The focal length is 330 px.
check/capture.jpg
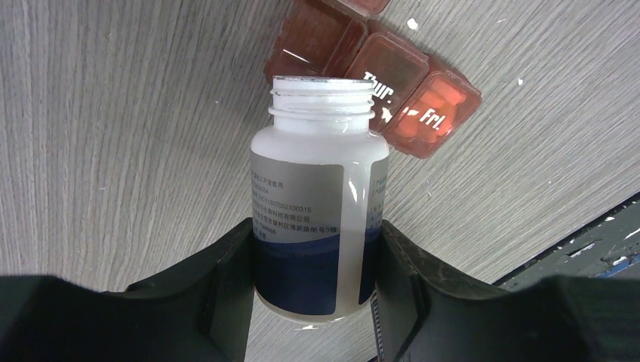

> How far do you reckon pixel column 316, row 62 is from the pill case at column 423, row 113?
1.9in.
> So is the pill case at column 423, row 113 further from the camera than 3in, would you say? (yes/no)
Yes.
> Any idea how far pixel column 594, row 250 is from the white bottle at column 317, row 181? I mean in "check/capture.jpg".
10.1in.
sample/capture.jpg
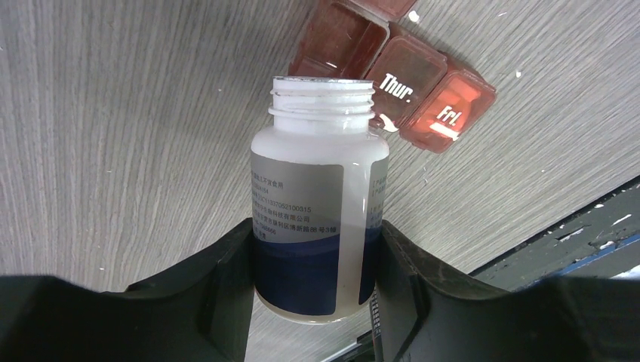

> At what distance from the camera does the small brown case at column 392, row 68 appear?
5.1in.
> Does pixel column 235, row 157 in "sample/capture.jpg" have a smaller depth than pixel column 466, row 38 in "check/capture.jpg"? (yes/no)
No.
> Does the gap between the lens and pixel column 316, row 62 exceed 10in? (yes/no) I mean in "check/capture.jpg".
No.
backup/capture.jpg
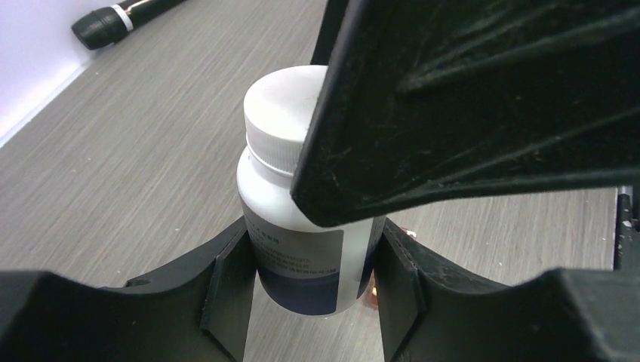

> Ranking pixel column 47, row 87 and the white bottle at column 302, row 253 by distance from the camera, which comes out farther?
Pixel column 47, row 87.
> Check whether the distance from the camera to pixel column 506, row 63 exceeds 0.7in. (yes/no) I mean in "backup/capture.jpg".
Yes.
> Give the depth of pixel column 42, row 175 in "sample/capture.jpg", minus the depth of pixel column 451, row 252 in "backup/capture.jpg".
-5.7in.
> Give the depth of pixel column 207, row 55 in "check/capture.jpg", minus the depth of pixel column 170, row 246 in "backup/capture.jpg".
-8.0in.
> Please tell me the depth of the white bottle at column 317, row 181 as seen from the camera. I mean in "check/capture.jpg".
3.9in.
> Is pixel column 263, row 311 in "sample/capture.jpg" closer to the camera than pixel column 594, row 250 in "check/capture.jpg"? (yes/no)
No.
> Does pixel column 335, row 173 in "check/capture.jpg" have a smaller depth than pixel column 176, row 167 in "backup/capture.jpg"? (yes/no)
Yes.
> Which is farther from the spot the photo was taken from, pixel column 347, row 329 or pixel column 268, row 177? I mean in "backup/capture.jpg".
Pixel column 347, row 329.
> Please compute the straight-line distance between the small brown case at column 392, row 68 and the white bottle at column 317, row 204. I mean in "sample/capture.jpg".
2.6in.
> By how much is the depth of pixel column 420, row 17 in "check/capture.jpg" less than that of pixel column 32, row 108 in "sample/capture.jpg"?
1.3in.
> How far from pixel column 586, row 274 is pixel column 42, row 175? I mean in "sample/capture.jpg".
16.8in.
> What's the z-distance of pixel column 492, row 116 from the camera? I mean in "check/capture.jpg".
6.6in.
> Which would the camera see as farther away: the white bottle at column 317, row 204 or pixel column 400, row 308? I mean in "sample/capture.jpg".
The white bottle at column 317, row 204.
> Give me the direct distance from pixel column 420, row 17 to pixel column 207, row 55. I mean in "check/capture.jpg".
3.7in.
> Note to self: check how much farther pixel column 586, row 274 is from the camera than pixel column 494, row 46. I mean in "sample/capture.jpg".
5.4in.
